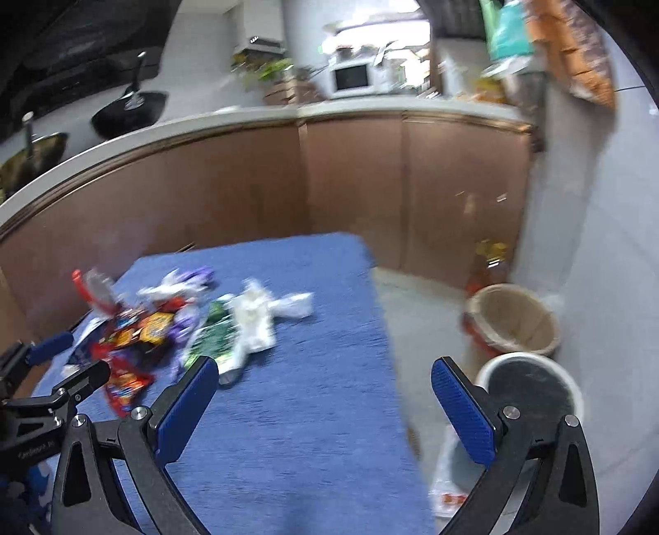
Input: Nearer to camera: the surface at (168,406), or the surface at (231,439)?
Output: the surface at (168,406)
Input: Do you see a beige-lined bin anywhere? Return a boolean.
Output: true
